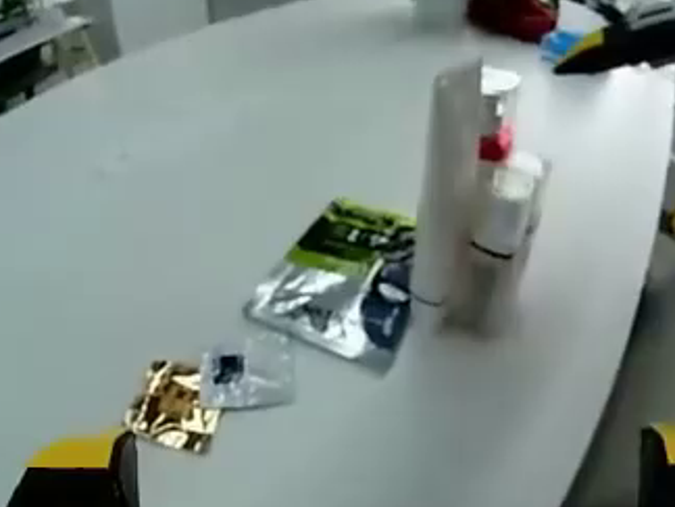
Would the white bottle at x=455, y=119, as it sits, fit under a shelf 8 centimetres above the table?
no
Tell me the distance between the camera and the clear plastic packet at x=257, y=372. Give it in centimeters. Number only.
27.9
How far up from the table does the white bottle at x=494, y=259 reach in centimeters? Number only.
11.9
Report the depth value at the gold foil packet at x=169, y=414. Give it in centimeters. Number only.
25.2
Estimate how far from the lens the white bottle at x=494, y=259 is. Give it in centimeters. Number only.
25.3
